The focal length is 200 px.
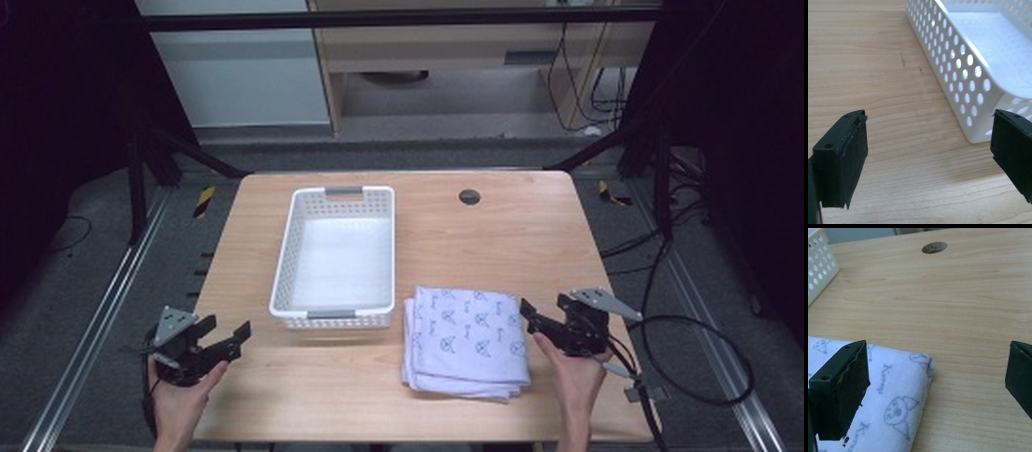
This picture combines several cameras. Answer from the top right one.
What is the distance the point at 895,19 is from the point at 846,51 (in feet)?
0.39

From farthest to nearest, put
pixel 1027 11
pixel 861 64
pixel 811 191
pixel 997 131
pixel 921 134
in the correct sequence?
pixel 1027 11 > pixel 861 64 > pixel 921 134 > pixel 997 131 > pixel 811 191

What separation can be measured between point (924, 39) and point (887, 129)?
14.1 cm

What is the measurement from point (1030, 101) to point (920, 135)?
0.10 m

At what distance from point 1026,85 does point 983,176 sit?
152mm

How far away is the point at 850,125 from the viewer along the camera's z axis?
81mm

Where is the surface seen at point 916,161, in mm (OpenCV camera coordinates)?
(-3, 44, 183)

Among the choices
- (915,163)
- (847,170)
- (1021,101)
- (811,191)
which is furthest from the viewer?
(915,163)

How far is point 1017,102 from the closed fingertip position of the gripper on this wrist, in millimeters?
78

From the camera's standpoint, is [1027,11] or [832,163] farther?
[1027,11]

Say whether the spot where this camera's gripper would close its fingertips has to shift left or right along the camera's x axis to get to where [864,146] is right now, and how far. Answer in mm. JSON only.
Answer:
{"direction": "left", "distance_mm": 29}

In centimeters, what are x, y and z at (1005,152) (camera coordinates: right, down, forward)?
(3.8, 1.8, 9.2)

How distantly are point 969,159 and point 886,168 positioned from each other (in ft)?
0.25

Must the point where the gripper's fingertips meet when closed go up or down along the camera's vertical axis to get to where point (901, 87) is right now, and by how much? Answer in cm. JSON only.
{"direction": "up", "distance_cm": 3.7}

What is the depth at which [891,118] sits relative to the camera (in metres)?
0.21

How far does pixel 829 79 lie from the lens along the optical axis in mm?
231

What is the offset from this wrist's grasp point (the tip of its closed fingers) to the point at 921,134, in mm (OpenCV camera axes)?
(-2, 14, 88)

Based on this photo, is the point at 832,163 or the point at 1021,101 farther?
the point at 1021,101

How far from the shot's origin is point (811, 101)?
0.21 metres

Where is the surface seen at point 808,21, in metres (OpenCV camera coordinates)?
(-0.173, -0.140, 0.304)

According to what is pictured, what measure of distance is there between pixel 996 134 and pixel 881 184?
0.352 feet

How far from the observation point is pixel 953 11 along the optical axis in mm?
377

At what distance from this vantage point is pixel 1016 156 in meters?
0.09

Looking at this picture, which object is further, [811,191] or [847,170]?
[847,170]

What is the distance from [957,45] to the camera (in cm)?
19.0

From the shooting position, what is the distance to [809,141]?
0.588 feet

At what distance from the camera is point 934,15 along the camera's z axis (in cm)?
23.0
